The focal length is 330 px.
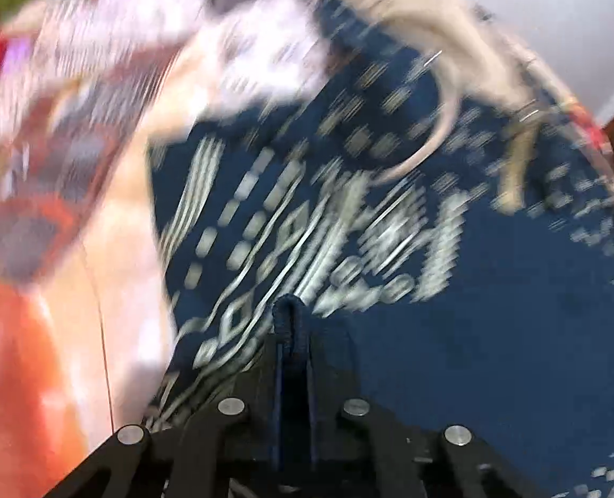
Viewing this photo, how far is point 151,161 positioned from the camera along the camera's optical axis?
0.165 metres

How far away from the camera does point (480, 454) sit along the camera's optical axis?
5.4cm

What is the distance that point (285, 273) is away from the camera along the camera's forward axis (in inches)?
6.60

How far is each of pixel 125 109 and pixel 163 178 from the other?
59 mm

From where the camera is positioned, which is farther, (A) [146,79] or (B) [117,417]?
(A) [146,79]

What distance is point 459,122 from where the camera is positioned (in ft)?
0.580

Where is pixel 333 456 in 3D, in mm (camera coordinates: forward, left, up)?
(60, -6, -44)

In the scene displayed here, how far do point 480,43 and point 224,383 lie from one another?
28.9cm

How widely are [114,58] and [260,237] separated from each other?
0.612 ft

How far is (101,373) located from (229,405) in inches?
3.84

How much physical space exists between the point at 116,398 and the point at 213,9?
350mm

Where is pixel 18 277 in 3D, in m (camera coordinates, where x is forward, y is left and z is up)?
(0.108, 0.135, -0.012)

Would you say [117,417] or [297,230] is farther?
[297,230]

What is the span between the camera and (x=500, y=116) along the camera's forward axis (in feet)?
0.590

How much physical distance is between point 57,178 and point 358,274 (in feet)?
0.586

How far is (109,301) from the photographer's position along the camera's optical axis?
14.2 centimetres

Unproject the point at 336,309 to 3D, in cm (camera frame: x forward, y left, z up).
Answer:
(16.3, -1.5, -3.0)

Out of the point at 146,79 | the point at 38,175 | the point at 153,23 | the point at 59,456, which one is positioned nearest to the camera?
the point at 59,456

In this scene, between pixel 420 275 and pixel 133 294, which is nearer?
pixel 133 294

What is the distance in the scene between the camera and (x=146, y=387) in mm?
133

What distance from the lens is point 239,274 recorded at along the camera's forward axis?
0.530ft

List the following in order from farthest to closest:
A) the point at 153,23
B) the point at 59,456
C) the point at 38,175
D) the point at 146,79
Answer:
the point at 153,23 → the point at 146,79 → the point at 38,175 → the point at 59,456

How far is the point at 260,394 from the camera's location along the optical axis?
0.258ft
